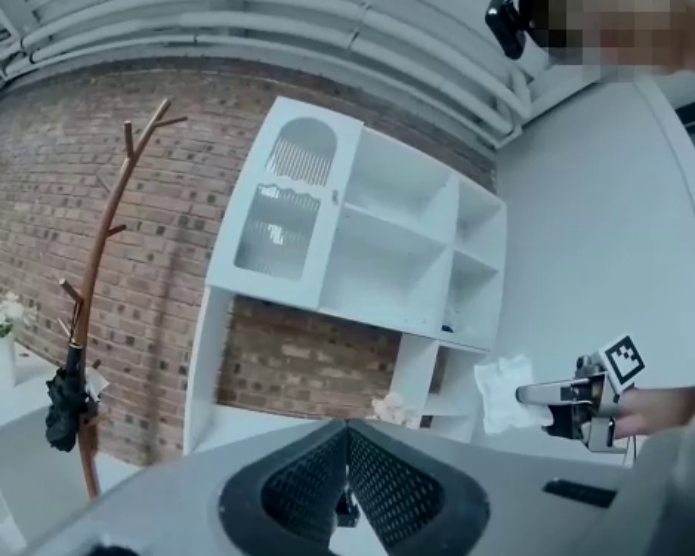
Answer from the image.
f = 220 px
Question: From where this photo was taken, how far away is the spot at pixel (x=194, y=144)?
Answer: 84.2 cm

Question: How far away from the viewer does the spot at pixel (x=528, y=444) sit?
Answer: 67.3 cm

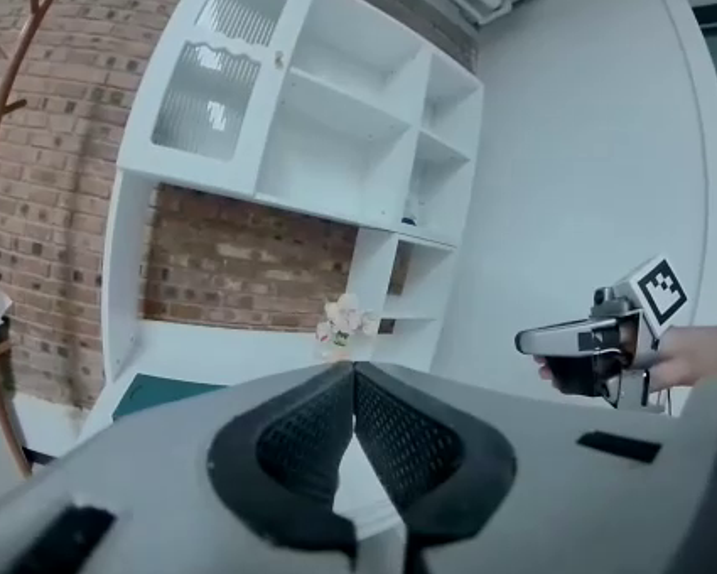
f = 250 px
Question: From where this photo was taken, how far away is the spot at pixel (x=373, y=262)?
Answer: 80.4 cm

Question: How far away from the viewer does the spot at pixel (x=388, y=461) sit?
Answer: 8.9 cm

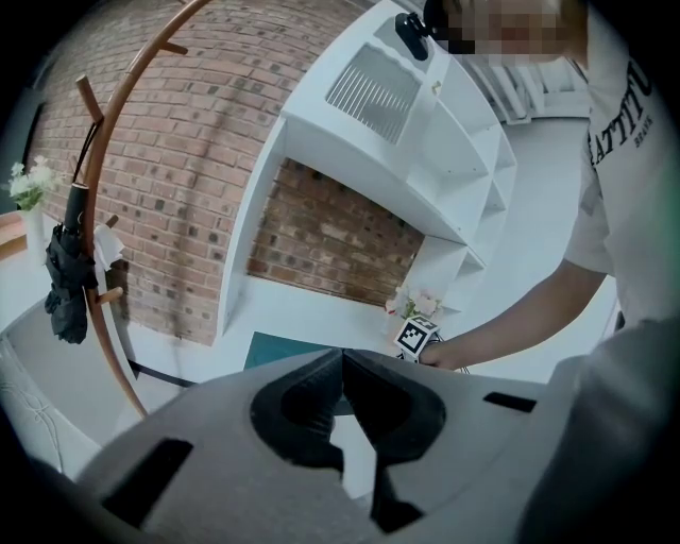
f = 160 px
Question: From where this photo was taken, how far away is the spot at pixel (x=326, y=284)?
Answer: 72.8 cm

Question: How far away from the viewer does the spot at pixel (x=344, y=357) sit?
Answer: 9.7 cm

